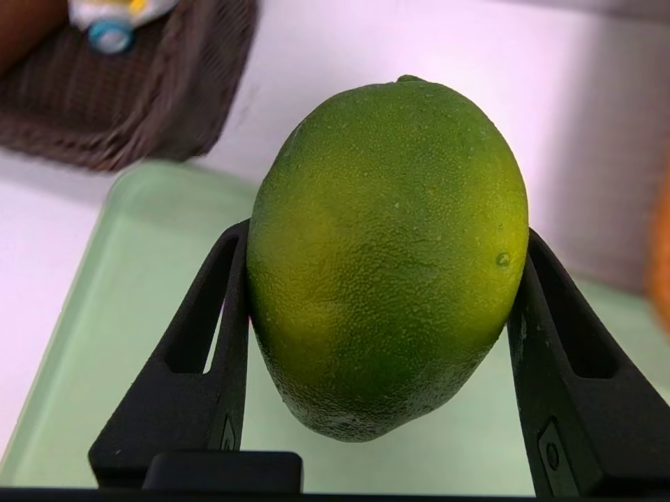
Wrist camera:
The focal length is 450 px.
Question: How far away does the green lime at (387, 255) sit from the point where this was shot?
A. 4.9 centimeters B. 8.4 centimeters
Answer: B. 8.4 centimeters

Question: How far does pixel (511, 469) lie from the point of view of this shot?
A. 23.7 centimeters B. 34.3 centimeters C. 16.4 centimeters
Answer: A. 23.7 centimeters

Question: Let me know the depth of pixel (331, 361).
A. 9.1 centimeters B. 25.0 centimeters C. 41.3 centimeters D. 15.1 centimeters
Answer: A. 9.1 centimeters

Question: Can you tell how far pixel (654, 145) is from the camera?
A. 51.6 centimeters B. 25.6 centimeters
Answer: B. 25.6 centimeters

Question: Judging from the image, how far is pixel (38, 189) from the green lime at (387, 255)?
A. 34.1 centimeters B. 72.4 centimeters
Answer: A. 34.1 centimeters

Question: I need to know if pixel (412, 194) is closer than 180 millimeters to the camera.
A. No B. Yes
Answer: B. Yes

